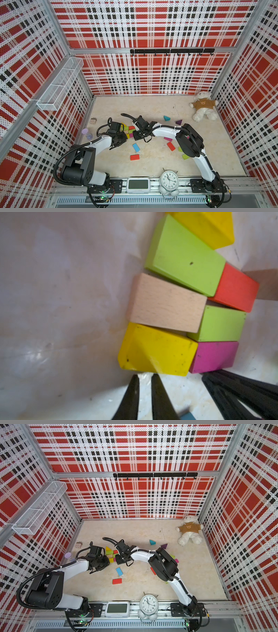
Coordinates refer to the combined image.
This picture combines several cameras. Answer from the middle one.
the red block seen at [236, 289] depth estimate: 10.2 cm
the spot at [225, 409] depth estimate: 10.7 cm
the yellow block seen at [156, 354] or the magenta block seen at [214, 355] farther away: the magenta block
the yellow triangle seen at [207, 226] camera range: 6.7 cm
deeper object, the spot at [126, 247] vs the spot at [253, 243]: the spot at [253, 243]
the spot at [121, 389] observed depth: 9.7 cm
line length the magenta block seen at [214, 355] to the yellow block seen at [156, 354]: 6.5 cm
